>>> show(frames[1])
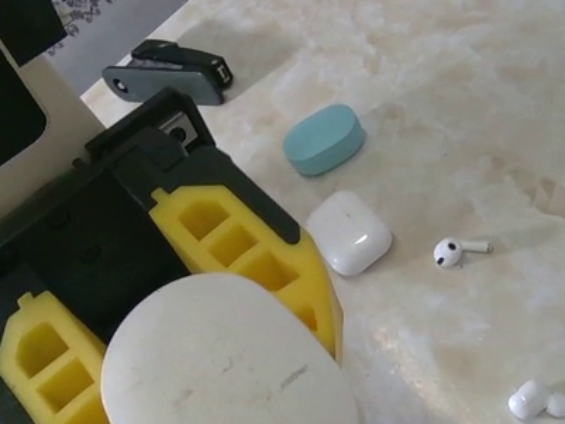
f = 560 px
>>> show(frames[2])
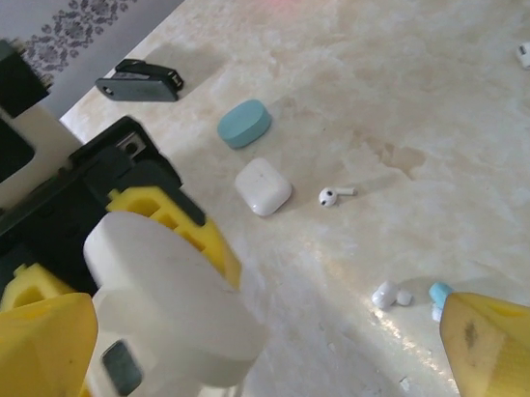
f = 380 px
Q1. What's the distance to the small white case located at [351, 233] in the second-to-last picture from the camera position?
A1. Approx. 35.2 cm

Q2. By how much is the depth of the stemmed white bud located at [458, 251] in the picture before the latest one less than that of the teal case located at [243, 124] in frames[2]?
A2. 9.0 cm

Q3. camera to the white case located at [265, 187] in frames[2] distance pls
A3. Approx. 36.0 cm

